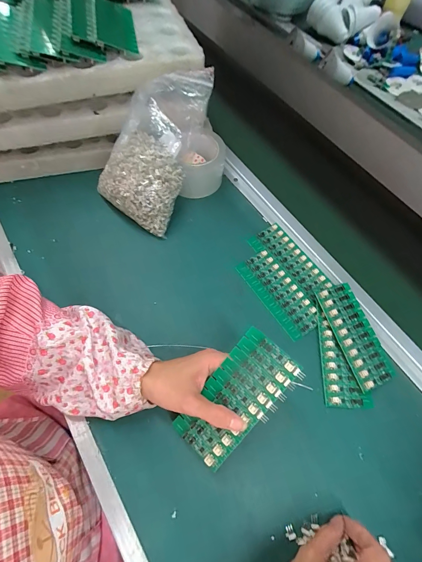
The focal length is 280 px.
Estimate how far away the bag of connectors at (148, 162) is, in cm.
39.4
